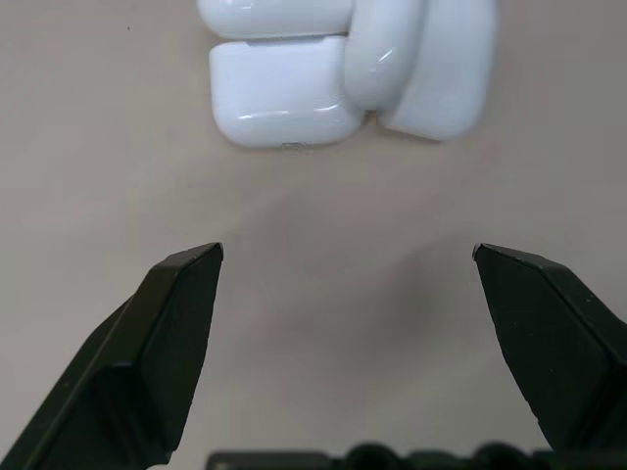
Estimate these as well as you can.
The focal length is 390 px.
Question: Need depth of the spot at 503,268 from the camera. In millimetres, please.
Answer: 90 mm

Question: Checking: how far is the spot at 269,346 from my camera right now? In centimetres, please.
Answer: 10 cm

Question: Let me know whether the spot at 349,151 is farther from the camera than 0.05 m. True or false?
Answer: true

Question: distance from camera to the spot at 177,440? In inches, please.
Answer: 3 in

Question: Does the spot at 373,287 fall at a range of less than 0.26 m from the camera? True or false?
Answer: true

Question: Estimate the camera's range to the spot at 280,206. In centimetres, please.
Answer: 12 cm

